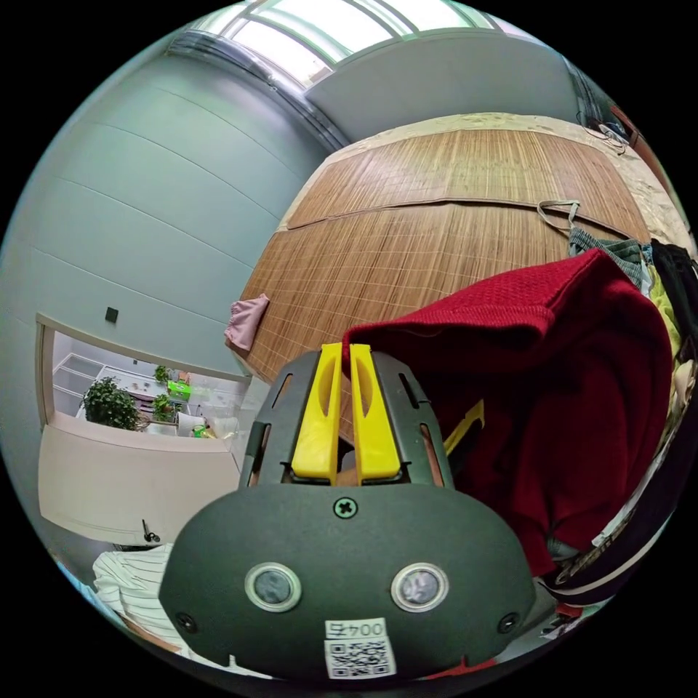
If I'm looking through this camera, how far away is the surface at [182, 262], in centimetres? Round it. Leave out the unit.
120
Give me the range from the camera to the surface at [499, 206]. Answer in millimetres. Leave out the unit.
393
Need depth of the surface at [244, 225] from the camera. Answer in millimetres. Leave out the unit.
1467
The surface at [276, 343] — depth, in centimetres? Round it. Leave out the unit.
80
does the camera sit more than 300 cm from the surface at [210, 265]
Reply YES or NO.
NO
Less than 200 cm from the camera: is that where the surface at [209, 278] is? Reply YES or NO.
YES
